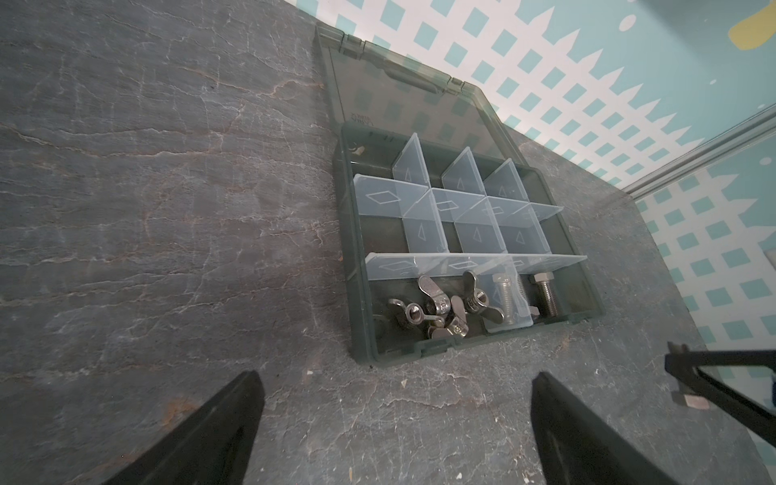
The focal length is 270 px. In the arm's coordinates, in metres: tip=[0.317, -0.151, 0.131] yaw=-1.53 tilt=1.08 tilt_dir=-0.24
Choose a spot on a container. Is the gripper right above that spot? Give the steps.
Container: pixel (445, 206)
Where the gripper would land: (309, 401)
Error right in the picture ≈ 0.111 m
Error up in the picture ≈ 0.168 m
Picture right, in the arm's axes = (cos(yaw), sin(yaw)) = (cos(-1.53), sin(-1.53)) = (0.041, -0.999)
Picture up, in the arm's axes = (-sin(yaw), cos(yaw)) = (0.999, 0.041)
Move = error right * picture right + error up * picture up = 0.111 * (0.041, -0.999) + 0.168 * (0.999, 0.041) = (0.172, -0.104) m
Target = tip + move = (0.317, -0.151) + (0.172, -0.104) = (0.489, -0.255) m
Length of the move = sqrt(0.172^2 + (-0.104)^2) = 0.201 m
Lined up (within 0.02 m)? 0.201 >= 0.02, so no
